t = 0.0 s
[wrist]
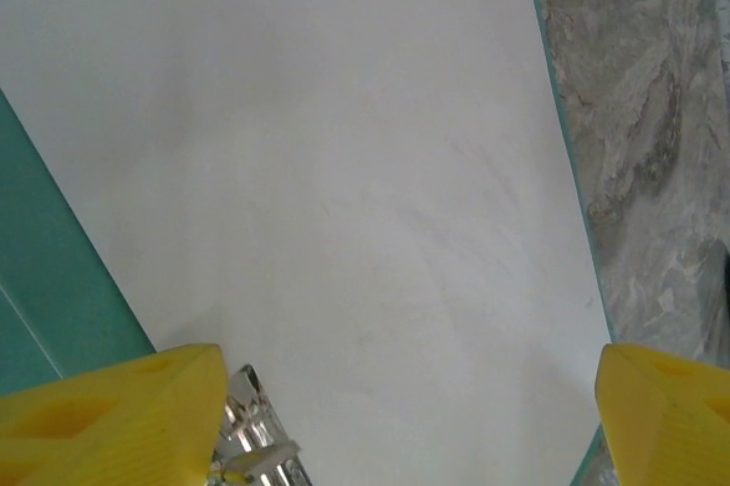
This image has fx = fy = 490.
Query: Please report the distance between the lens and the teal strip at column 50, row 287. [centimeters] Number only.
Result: 10.4
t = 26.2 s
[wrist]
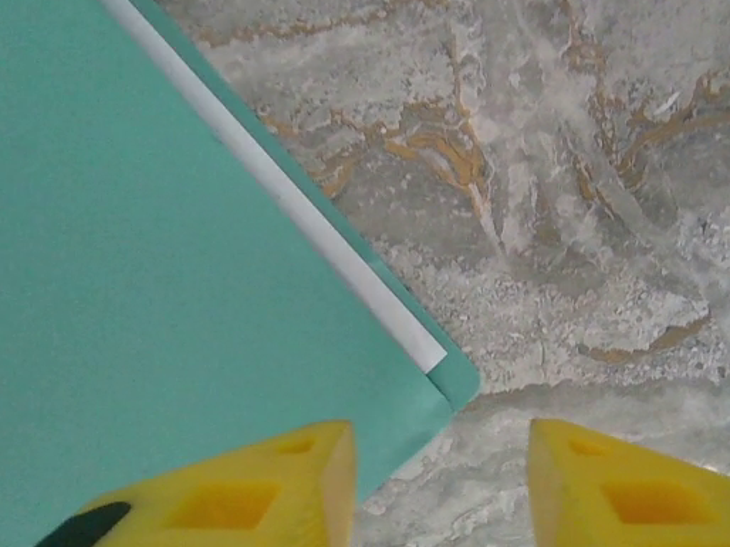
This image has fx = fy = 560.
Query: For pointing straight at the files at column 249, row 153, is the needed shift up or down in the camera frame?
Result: up
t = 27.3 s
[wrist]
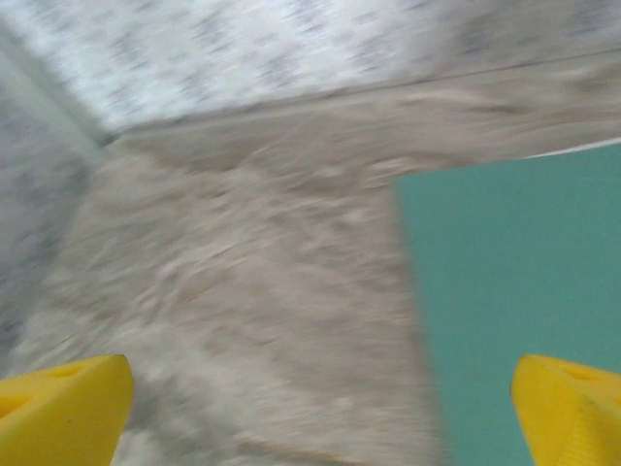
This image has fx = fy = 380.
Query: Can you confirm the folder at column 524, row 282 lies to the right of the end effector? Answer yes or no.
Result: yes
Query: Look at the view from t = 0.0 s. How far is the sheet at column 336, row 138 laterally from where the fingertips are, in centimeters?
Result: left: 2.4
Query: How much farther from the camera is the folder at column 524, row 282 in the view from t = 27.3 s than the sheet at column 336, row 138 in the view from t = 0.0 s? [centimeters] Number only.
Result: 14.7
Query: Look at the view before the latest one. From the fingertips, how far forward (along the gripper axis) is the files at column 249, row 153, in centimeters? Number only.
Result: 8.9
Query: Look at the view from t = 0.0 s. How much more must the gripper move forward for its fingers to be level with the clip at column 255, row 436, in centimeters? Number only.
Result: 1.8
